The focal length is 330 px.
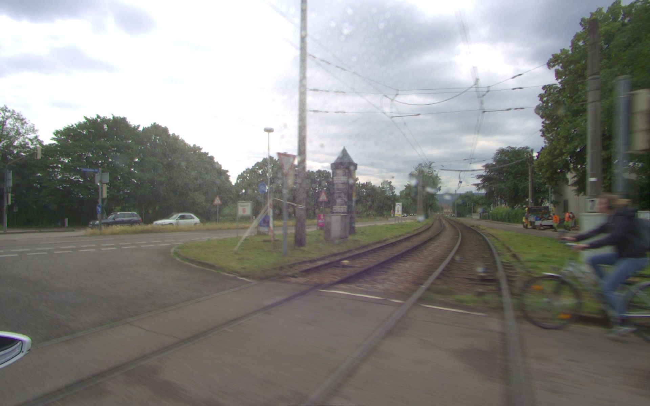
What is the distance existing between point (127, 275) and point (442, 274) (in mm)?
7839

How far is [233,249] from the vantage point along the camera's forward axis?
38.5 ft

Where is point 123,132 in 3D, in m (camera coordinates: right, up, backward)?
(-26.41, 9.65, -43.37)

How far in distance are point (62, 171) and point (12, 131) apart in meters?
11.5

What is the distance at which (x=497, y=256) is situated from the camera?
11754 millimetres

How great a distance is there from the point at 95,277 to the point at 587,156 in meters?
40.6

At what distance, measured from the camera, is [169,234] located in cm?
2090

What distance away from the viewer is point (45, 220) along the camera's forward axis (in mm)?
41727

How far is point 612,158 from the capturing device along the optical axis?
32374 mm

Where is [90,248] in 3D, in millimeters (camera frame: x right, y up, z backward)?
(-8750, -1398, -12361)

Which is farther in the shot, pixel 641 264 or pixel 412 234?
pixel 412 234

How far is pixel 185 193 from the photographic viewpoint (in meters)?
49.2

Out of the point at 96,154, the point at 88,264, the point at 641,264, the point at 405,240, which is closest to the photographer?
the point at 641,264

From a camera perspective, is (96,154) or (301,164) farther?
(96,154)

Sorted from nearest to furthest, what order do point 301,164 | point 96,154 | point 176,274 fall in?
point 176,274 < point 301,164 < point 96,154

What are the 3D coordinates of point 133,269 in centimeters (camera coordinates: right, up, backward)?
(-480, -145, -831)

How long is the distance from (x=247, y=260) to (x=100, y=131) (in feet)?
142

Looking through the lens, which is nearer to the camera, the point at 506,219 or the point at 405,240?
the point at 405,240

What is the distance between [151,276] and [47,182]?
43.3m

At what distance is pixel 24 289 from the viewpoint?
244 inches

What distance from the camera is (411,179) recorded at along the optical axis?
76447mm

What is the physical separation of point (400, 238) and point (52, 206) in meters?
47.7

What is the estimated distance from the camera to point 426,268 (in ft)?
33.7
